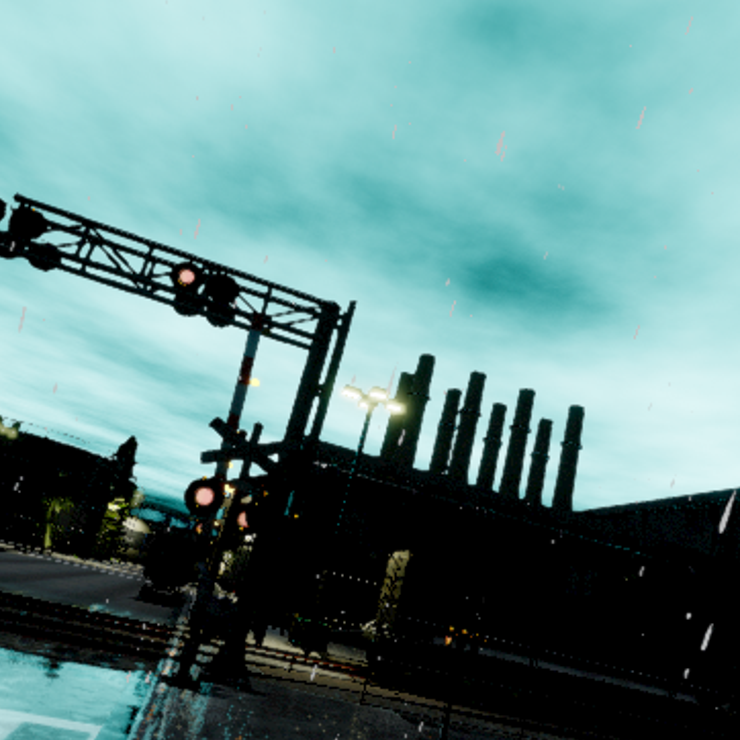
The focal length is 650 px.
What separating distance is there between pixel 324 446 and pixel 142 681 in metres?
26.2

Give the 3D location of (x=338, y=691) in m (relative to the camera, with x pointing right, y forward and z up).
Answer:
(-0.70, 15.02, -7.75)

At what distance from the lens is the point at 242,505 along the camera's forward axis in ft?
46.0

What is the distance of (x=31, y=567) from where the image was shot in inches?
1646

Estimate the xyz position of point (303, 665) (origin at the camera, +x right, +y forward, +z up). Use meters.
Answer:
(-1.96, 19.44, -9.17)

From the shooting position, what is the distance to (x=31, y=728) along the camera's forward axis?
8.28 meters

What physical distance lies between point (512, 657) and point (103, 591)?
23698 mm

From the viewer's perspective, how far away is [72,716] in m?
9.26

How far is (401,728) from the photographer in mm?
12509

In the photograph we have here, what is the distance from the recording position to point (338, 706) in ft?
44.3

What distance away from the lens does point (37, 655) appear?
13222 millimetres

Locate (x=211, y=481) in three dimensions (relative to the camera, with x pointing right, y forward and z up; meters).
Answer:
(-3.06, 12.93, -2.31)

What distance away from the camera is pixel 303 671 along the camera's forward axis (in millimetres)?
17191

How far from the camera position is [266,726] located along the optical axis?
1006cm

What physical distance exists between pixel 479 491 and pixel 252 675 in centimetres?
2688
